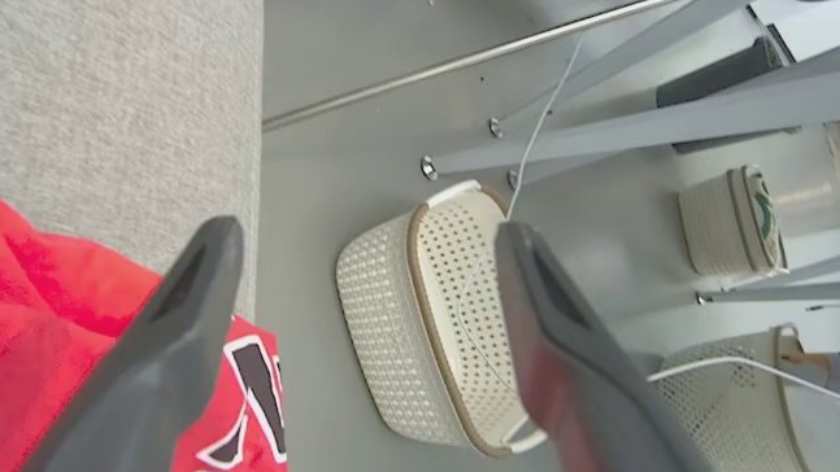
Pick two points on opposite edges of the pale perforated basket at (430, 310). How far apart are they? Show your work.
True span ≈ 29.2 cm
Endpoints: (413, 209), (453, 444)
Span in the image = √((453 − 413)² + (444 − 209)²) = 238 px
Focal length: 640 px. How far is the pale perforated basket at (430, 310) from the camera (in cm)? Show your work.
Depth = focal length × true span / span in the image = 640 × 29.2 / 238 = 78.5 cm
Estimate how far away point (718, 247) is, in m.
1.77
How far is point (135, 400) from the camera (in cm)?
7.4
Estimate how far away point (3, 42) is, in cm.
20.3
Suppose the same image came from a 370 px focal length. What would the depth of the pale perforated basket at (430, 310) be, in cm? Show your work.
Depth = focal length × true span / span in the image = 370 × 29.2 / 238 = 45.4 cm
